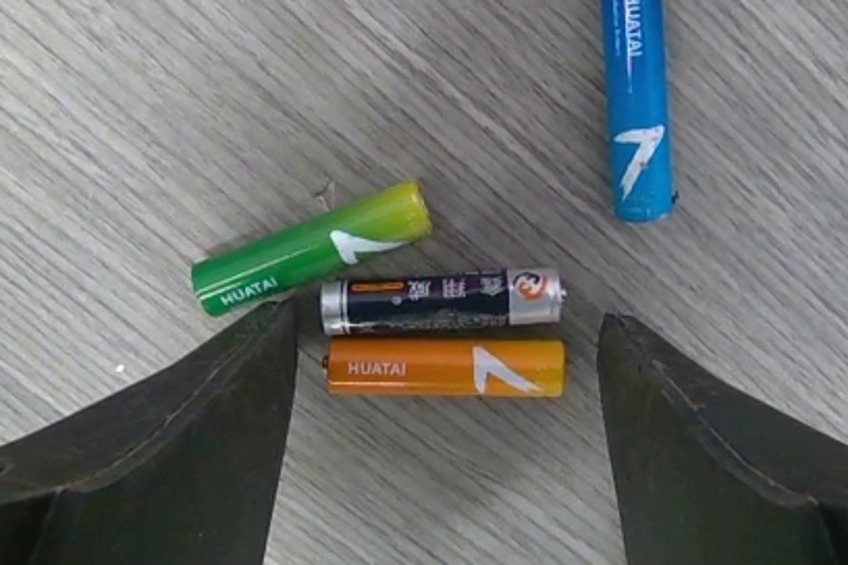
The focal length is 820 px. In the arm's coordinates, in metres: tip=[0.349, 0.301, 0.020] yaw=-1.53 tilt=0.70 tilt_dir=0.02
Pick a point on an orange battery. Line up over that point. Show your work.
Orange battery: pixel (366, 366)
Spot straight below the gripper: (445, 323)
Gap right in the picture ≈ -0.014 m
Gap up in the picture ≈ -0.006 m
Picture right, in the arm's axes = (cos(yaw), sin(yaw)) = (cos(-1.53), sin(-1.53)) = (0.041, -0.999)
Picture up, in the arm's axes = (-sin(yaw), cos(yaw)) = (0.999, 0.041)
Move = gap right × picture right + gap up × picture up = -0.014 × (0.041, -0.999) + (-0.006) × (0.999, 0.041) = (-0.007, 0.014) m
New position = tip + move = (0.349, 0.301) + (-0.007, 0.014) = (0.342, 0.315) m
Length of the move = √((-0.007)² + 0.014²) = 0.016 m
Lined up to begin with (within 0.02 m)? 0.016 < 0.02, so yes
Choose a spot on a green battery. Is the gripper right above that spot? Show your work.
Green battery: pixel (385, 221)
Spot straight below the gripper: (445, 323)
Gap right in the picture ≈ -0.010 m
Gap up in the picture ≈ 0.020 m
Picture right, in the arm's axes = (cos(yaw), sin(yaw)) = (cos(-1.53), sin(-1.53)) = (0.041, -0.999)
Picture up, in the arm's axes = (-sin(yaw), cos(yaw)) = (0.999, 0.041)
Move = gap right × picture right + gap up × picture up = -0.010 × (0.041, -0.999) + 0.020 × (0.999, 0.041) = (0.020, 0.011) m
New position = tip + move = (0.349, 0.301) + (0.020, 0.011) = (0.369, 0.312) m
Length of the move = √(0.020² + 0.011²) = 0.023 m
Lined up (within 0.02 m)? 0.023 ≥ 0.02, so no
